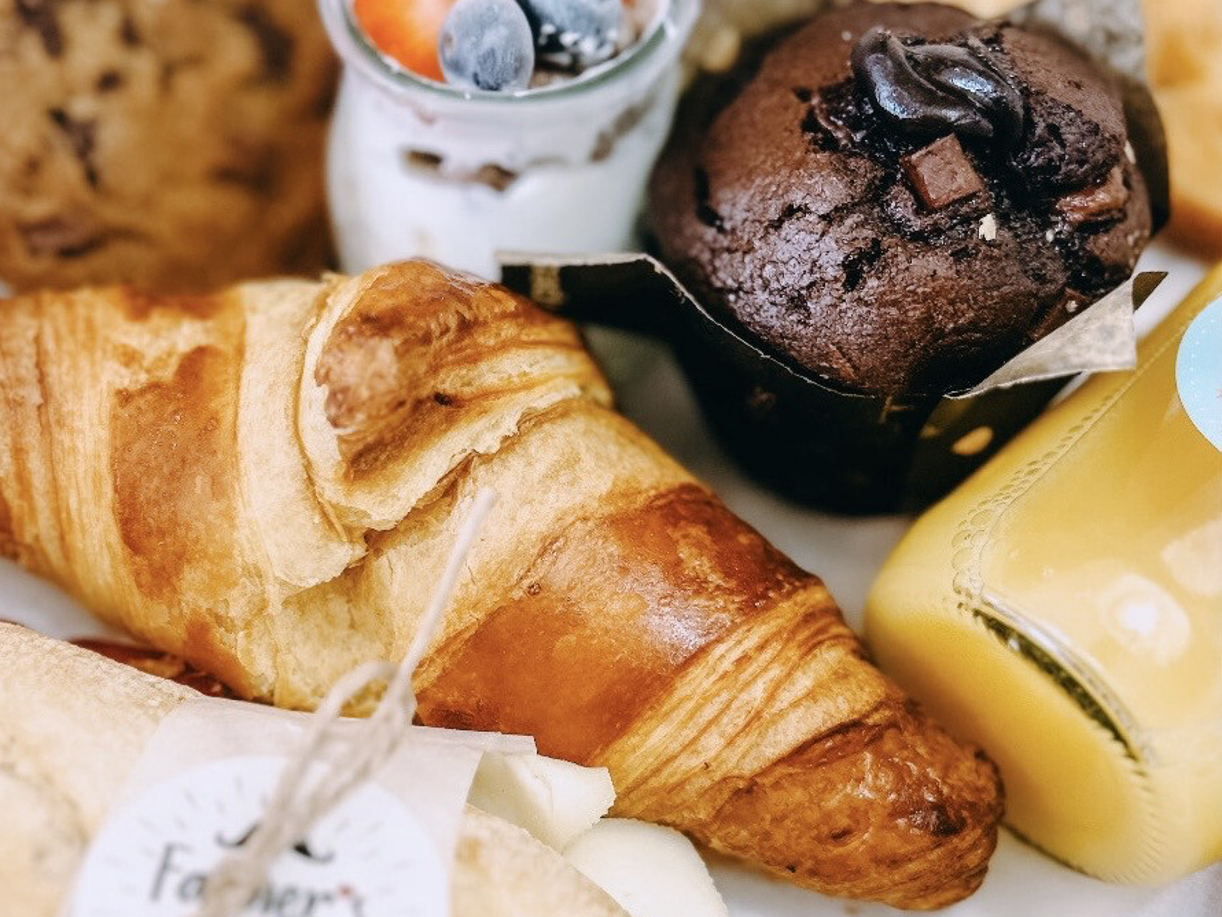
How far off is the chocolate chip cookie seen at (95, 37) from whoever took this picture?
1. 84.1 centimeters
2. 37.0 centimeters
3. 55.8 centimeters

2

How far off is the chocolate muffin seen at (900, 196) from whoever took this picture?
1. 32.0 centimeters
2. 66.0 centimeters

1

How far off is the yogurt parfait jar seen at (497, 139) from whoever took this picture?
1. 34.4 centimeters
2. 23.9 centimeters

1

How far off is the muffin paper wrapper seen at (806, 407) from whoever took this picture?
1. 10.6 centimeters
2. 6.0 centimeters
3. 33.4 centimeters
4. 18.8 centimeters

3

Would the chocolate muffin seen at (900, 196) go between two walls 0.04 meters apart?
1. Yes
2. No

2

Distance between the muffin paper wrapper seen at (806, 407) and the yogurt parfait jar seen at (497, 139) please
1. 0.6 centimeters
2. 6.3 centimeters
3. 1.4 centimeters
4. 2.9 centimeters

2

